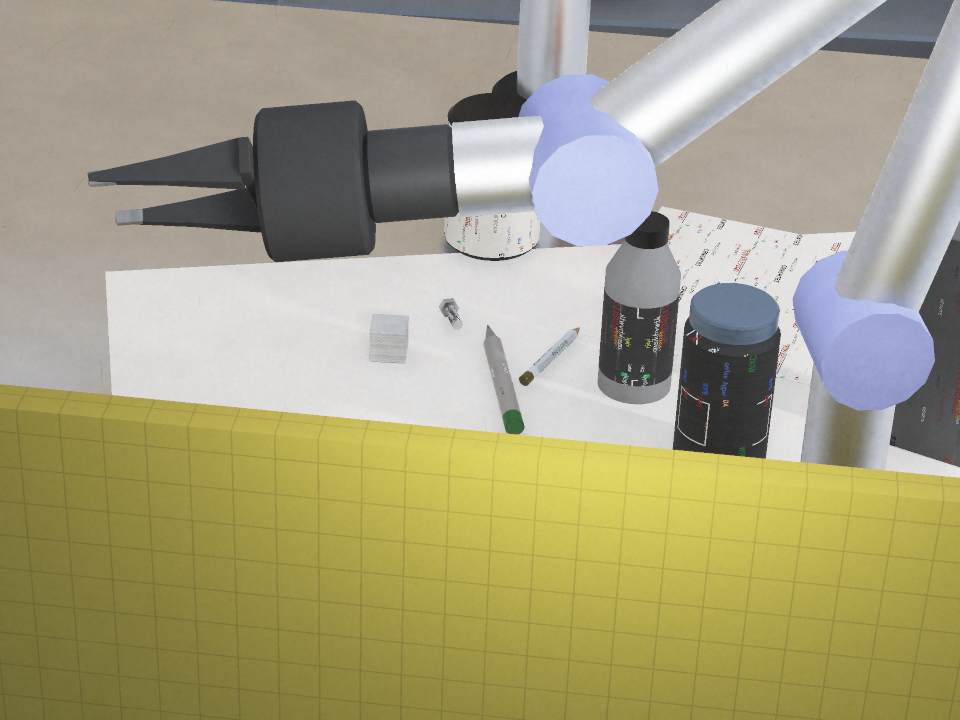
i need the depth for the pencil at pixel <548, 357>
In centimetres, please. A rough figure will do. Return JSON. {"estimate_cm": 163}
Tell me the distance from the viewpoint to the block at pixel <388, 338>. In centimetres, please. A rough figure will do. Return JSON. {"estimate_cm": 162}
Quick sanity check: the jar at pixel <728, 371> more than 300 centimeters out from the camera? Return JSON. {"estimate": false}
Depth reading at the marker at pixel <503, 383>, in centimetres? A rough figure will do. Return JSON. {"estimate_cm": 159}
